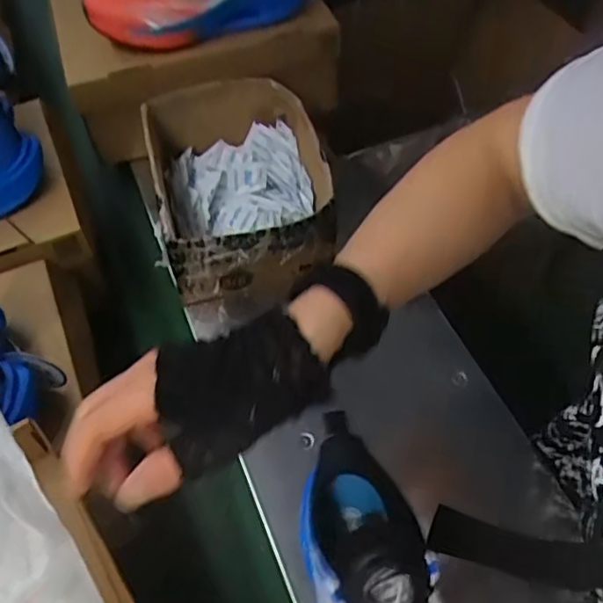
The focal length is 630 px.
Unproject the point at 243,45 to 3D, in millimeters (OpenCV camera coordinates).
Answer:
(-62, -273, 672)

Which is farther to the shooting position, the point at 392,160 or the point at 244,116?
the point at 392,160

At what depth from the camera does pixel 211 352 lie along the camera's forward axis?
1.023ft

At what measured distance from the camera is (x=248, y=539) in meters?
0.521

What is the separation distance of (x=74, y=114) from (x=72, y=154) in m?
0.043

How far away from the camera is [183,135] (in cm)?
69.9

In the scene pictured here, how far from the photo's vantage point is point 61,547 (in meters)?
0.326

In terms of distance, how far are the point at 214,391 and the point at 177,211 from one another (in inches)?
14.71

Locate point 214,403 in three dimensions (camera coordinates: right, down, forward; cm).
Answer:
(-4.3, 5.0, 30.7)

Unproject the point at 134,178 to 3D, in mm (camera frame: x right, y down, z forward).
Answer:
(-193, -142, 731)

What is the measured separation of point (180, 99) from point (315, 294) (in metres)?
0.422

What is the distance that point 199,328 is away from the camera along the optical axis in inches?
25.81

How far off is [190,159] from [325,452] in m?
0.372

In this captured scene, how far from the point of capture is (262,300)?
65.2 cm

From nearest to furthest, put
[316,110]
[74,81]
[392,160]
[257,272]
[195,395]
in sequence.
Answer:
[195,395], [257,272], [74,81], [316,110], [392,160]

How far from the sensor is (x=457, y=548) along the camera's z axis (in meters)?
0.488

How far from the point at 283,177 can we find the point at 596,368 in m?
0.455

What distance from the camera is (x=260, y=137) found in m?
0.707

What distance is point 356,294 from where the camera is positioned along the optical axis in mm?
352

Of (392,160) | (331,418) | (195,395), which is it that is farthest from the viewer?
(392,160)

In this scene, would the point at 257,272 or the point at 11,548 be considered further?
the point at 257,272

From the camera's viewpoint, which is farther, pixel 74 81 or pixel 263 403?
pixel 74 81

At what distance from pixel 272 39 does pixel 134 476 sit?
1.753 feet
